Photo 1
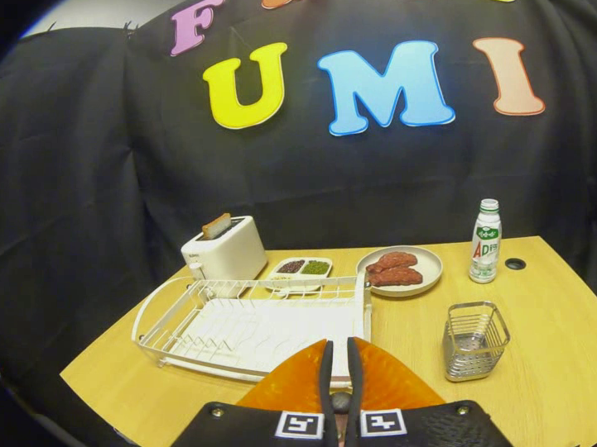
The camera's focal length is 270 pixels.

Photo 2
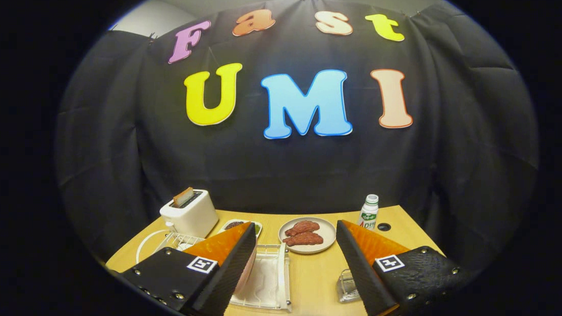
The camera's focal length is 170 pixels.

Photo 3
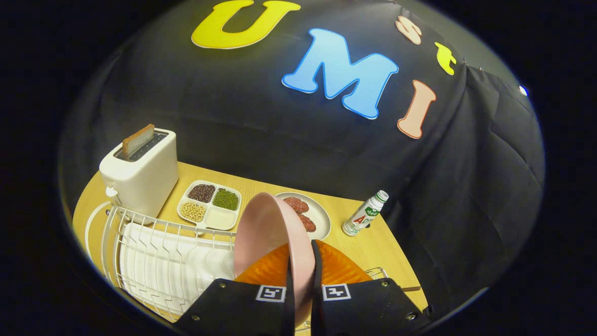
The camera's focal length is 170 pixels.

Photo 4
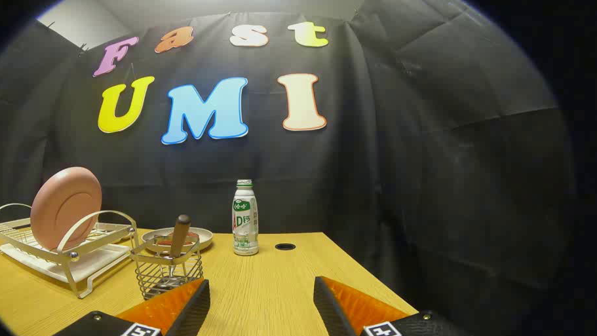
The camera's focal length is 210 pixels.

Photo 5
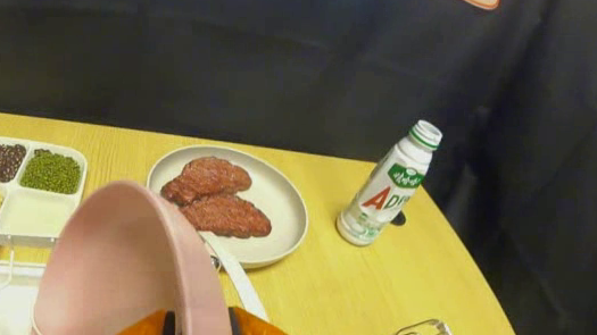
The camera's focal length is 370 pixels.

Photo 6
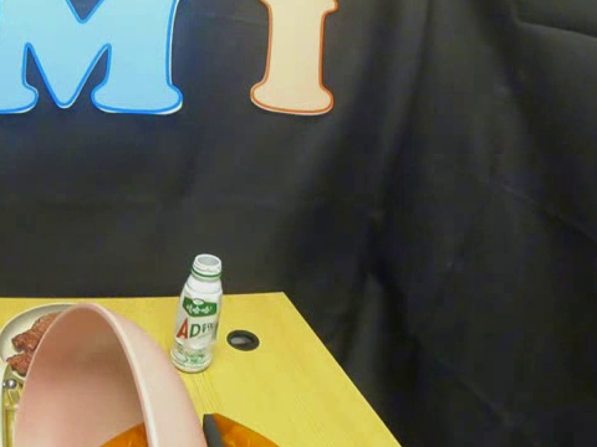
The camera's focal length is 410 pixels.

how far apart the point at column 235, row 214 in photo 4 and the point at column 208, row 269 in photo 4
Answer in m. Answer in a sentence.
It comes to 0.156 meters.
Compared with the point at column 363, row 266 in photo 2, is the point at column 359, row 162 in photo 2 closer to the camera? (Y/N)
N
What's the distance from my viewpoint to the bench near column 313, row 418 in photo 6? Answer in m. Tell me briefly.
0.513 meters from the camera.
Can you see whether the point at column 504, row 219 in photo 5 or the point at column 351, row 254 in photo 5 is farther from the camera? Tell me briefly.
The point at column 504, row 219 in photo 5, I'd say.
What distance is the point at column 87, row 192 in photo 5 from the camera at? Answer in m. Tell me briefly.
Approximately 0.387 meters.
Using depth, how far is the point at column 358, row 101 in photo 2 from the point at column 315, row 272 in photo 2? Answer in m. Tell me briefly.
~0.704 meters
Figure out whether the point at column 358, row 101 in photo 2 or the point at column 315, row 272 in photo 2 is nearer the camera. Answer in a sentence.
Pretty sure it's the point at column 315, row 272 in photo 2.
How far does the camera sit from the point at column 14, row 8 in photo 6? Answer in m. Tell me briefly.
Maybe 0.451 meters.
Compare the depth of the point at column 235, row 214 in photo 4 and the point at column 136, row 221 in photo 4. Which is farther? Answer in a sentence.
The point at column 136, row 221 in photo 4, it's more distant.
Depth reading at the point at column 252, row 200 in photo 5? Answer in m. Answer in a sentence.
It's roughly 0.491 meters from the lens.
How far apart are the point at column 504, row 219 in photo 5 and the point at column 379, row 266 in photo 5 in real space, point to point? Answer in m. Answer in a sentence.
My estimate is 0.507 meters.
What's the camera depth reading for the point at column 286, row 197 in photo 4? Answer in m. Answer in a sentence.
The camera is 0.740 meters from the point at column 286, row 197 in photo 4.
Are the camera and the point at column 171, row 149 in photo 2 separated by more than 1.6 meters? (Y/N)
N
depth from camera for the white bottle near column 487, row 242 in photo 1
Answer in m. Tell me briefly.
Depth: 0.439 meters.
